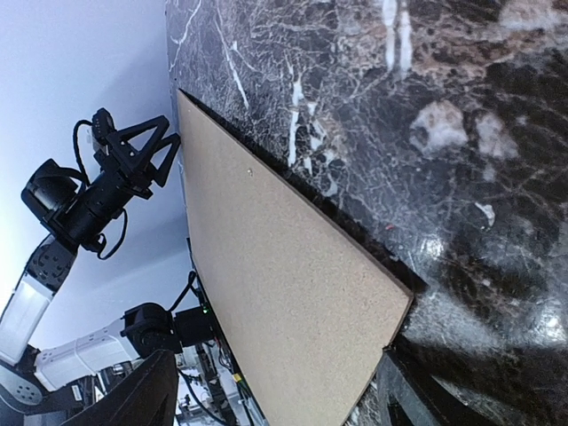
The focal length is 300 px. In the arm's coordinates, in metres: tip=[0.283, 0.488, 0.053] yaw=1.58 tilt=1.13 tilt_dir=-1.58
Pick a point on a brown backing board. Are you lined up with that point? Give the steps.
Brown backing board: at (308, 310)
Going straight down, the gripper lands at: (356, 334)
Gap right in the picture: about -0.034 m
Gap up in the picture: about -0.015 m, ignoring height (the point only appears above the landing spot because of the viewpoint)
Picture right, in the arm's axes = (cos(yaw), sin(yaw)) = (cos(1.58), sin(1.58)) = (-0.009, 1.000)
Picture up, in the arm's axes = (-sin(yaw), cos(yaw)) = (-1.000, -0.009)
Move = gap right * picture right + gap up * picture up = -0.034 * (-0.009, 1.000) + (-0.015) * (-1.000, -0.009) = (0.015, -0.034) m
Target = tip + move = (0.283, 0.488) + (0.015, -0.034) = (0.298, 0.454) m
Distance to move = sqrt(0.015^2 + (-0.034)^2) = 0.037 m
Lined up (within 0.02 m)? 0.037 >= 0.02, so no
